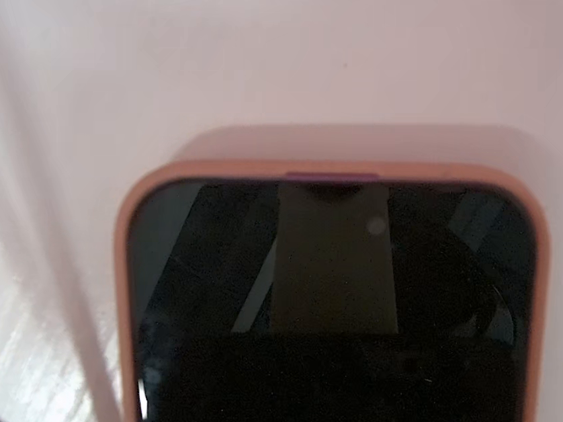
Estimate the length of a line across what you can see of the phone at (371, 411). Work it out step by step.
Physical size: about 7.2 cm
Edges: (123, 411), (533, 411)
Apparent size = 533 - 123 = 410 px
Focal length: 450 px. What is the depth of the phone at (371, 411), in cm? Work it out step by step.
Distance = focal length * physical size / apparent size = 450 * 7.2 / 410 = 7.9 cm
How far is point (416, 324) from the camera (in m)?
0.077
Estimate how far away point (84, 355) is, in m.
0.090
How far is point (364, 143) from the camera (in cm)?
8.4
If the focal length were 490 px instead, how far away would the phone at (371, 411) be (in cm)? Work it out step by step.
Distance = focal length * physical size / apparent size = 490 * 7.2 / 410 = 8.6 cm
